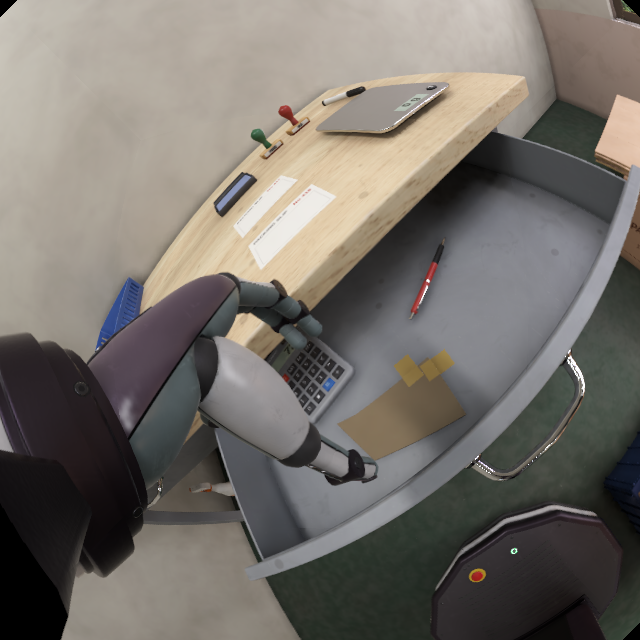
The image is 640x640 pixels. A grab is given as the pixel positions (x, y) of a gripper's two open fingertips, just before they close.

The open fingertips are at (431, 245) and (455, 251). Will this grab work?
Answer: No

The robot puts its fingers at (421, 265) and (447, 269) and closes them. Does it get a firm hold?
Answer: Yes

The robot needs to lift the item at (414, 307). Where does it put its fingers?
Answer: [[421, 273], [441, 277]]

